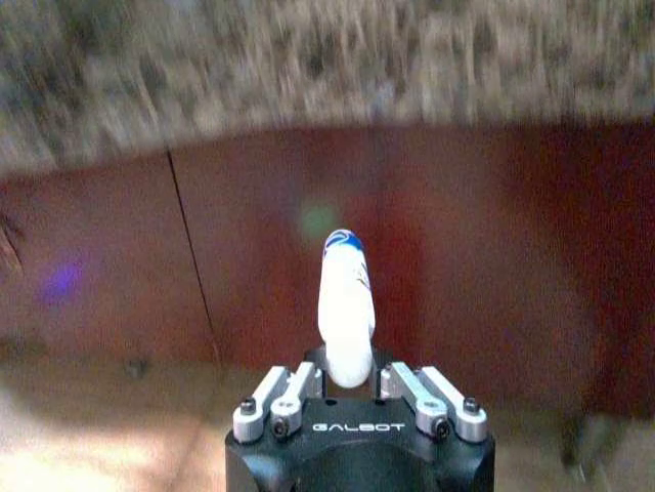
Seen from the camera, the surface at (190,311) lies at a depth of 62.2 centimeters.
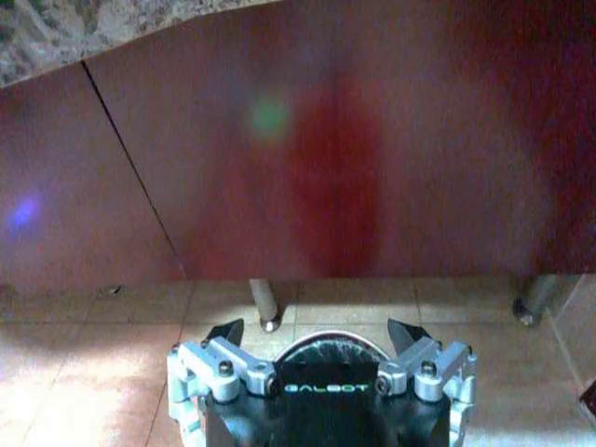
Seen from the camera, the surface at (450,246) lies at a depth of 50.3 centimeters.
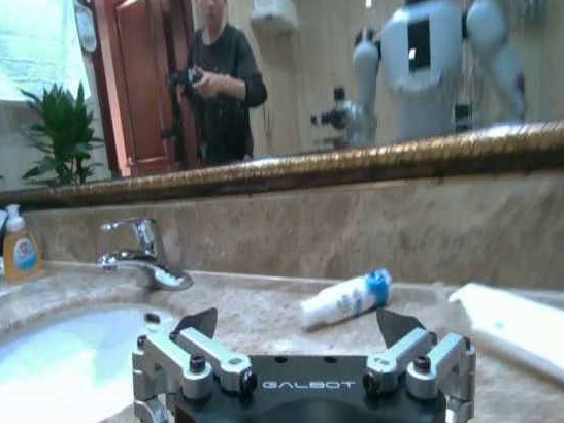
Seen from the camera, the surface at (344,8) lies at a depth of 271.1 centimeters.
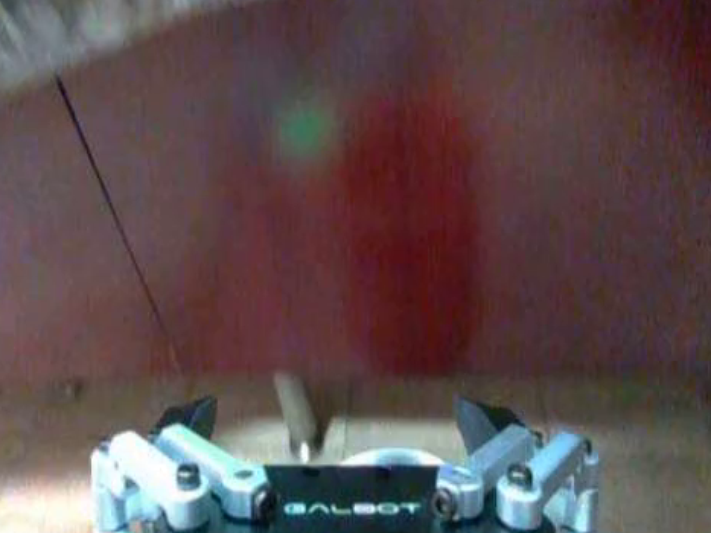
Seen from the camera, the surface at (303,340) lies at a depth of 59.8 centimeters.
